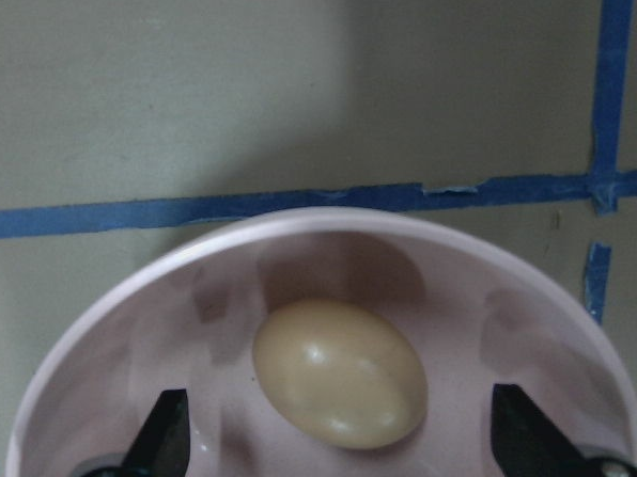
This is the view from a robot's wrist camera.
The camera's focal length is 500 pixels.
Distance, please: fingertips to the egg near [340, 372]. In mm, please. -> 20
